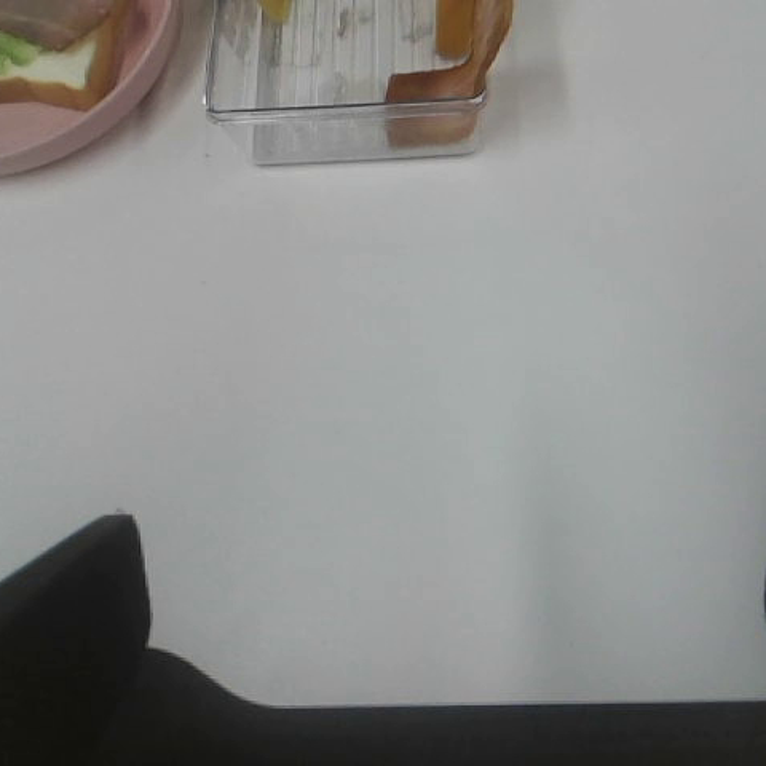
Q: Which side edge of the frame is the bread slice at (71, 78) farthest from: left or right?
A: right
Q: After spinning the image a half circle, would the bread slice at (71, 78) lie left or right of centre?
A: right
